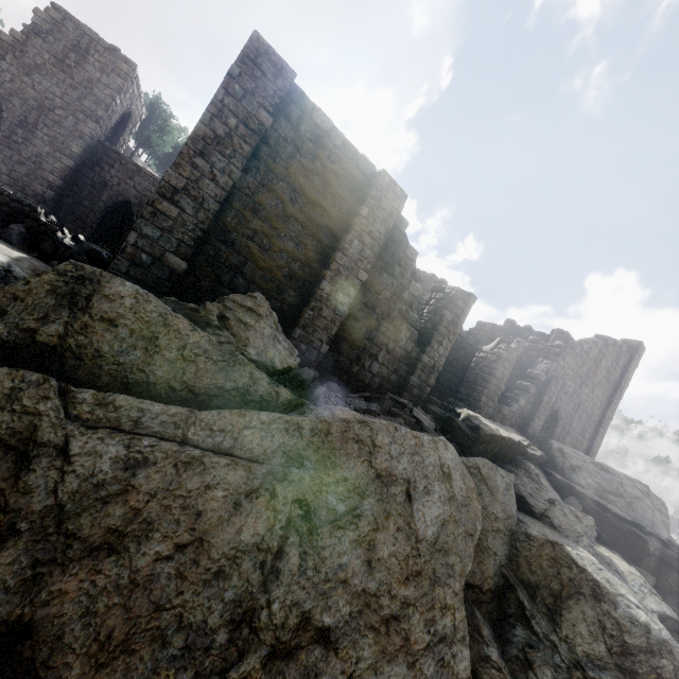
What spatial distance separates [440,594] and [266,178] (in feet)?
34.2

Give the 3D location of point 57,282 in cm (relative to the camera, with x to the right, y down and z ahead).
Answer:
(-488, -98, 588)

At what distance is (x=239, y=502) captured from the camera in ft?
17.9

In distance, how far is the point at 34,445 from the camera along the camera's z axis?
14.7 feet

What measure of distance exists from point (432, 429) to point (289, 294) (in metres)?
6.39

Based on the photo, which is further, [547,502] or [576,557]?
[547,502]

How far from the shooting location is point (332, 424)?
6.83 m

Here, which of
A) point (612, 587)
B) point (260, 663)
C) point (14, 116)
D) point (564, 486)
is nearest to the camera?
point (260, 663)

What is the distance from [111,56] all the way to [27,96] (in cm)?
489

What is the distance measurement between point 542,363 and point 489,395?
19.2 ft

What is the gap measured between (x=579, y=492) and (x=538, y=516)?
22.6ft

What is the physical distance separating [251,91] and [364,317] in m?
7.03

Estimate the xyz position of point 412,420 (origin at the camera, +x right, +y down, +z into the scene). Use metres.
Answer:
(2.29, 2.56, 10.70)

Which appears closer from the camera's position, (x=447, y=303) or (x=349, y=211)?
(x=349, y=211)

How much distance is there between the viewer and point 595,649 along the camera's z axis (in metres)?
7.16

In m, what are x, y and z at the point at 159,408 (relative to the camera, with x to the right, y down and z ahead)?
(-2.91, 1.13, 5.50)

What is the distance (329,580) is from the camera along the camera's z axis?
5602mm

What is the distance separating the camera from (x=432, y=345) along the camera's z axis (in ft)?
43.9

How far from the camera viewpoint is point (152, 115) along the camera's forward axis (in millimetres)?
51125

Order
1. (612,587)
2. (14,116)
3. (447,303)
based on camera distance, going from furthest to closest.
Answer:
(14,116)
(447,303)
(612,587)

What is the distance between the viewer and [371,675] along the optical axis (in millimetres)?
5438

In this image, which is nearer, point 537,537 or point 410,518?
point 410,518

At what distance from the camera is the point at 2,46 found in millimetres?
17094
